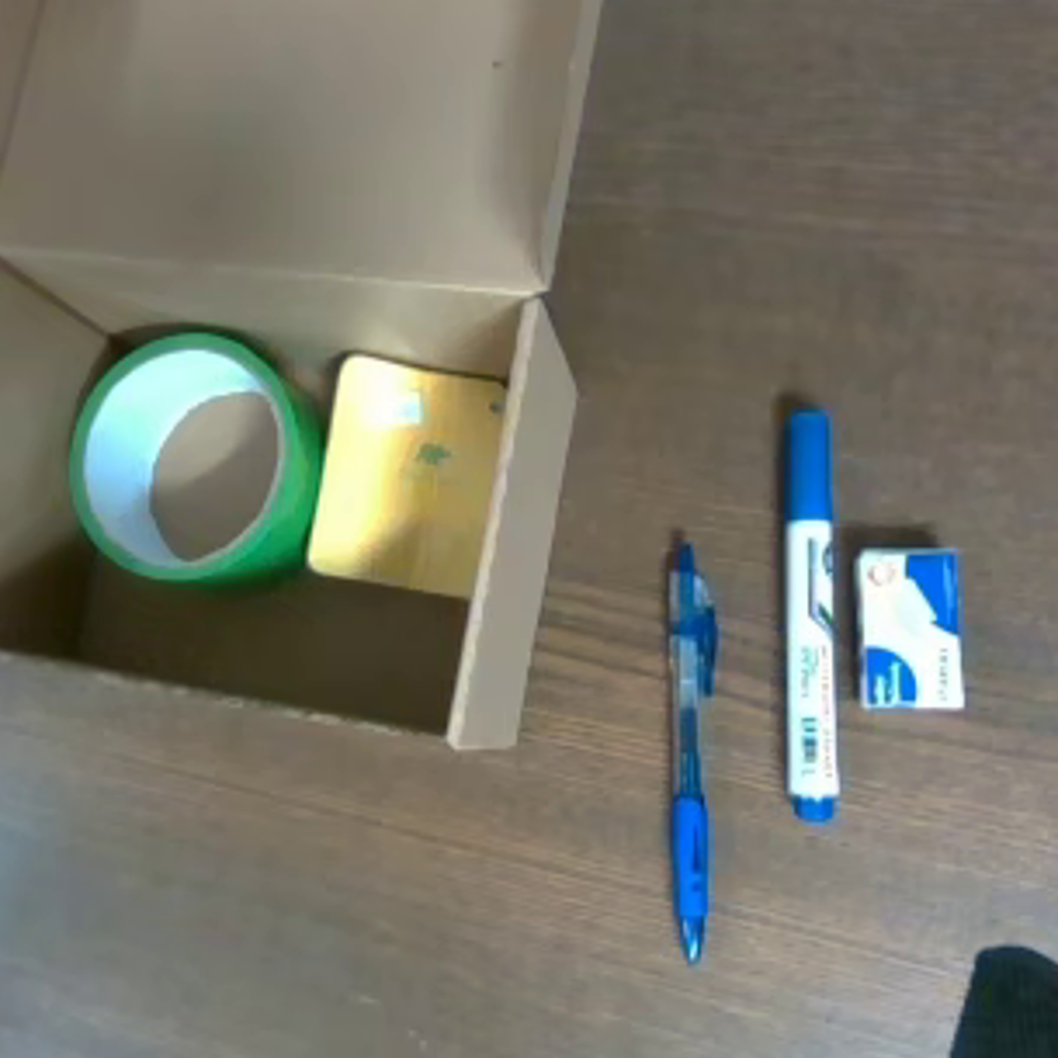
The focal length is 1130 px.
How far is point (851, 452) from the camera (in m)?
0.398
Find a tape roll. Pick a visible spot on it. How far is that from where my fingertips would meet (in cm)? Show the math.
Where the fingertips would meet: pixel (424, 993), depth ~ 9.5 cm
Tape roll: pixel (185, 372), depth ~ 42.6 cm
Forward = object depth - fingertip depth = 42.6 - 9.5 = 33.1 cm
Right of the fingertips ~ -9.1 cm
Down from the fingertips ~ -11.3 cm
Straight-line distance = sqrt(forward**2 + right**2 + down**2) = sqrt(33.1**2 + (-9.1)**2 + (-11.3)**2) = 36.1 cm
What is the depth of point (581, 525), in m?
0.419
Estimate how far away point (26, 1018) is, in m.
0.450
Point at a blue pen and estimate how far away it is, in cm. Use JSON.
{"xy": [695, 636], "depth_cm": 39.7}
